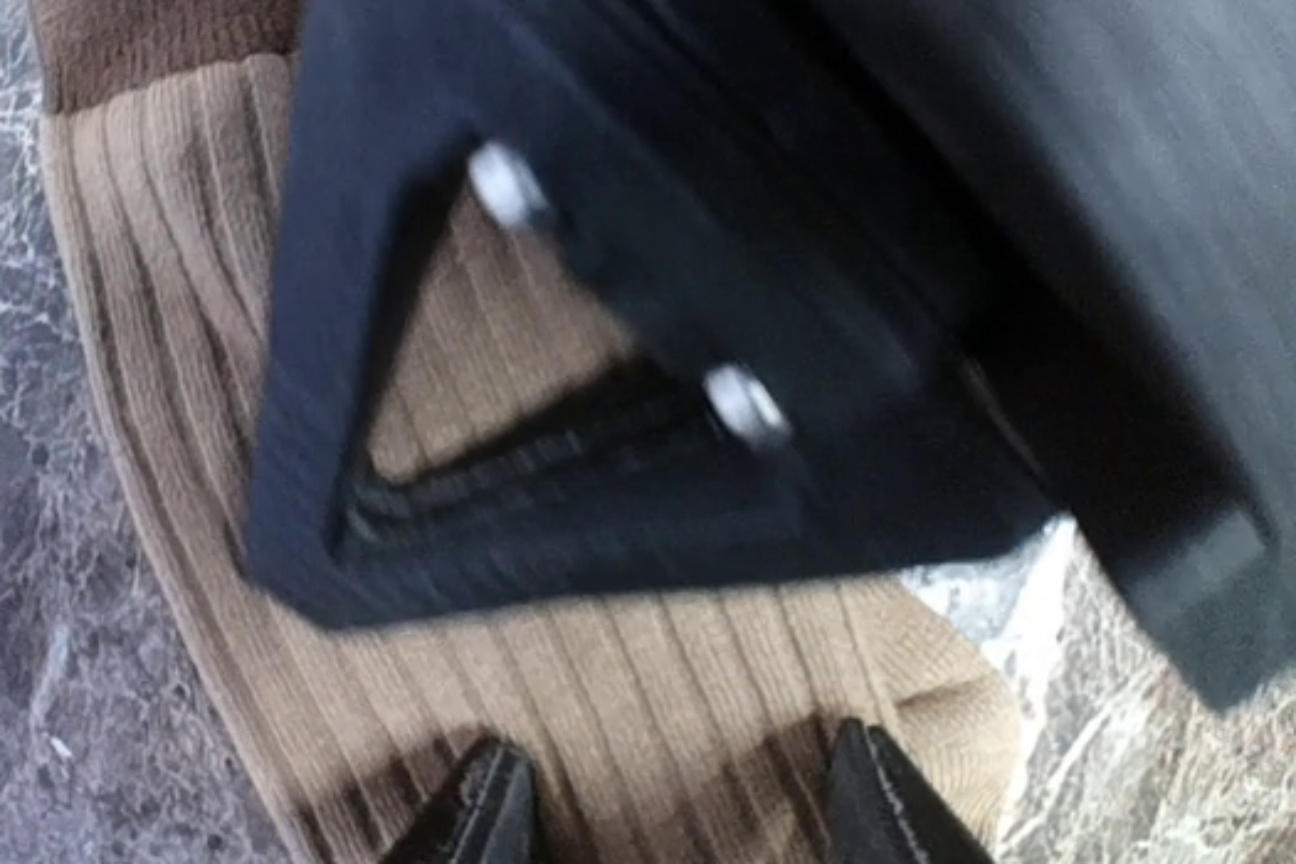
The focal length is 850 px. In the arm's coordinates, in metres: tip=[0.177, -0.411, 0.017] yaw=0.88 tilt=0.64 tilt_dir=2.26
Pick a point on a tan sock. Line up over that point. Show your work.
Tan sock: at (675, 714)
Where the gripper would land: (677, 755)
Offset right in the image ≈ 0.001 m
Offset up in the image ≈ 0.006 m
Image right, in the arm's axes = (cos(yaw), sin(yaw)) = (cos(0.88), sin(0.88)) = (0.637, 0.771)
Image up, in the arm's axes = (-sin(yaw), cos(yaw)) = (-0.771, 0.637)
Move = offset right × image right + offset up × image up = 0.001 × (0.637, 0.771) + 0.006 × (-0.771, 0.637) = (-0.004, 0.005) m
Goal = tip + move = (0.177, -0.411) + (-0.004, 0.005) = (0.173, -0.406) m
Length of the move = √((-0.004)² + 0.005²) = 0.006 m
Already lined up (within 0.02 m)? 0.006 < 0.02, so yes
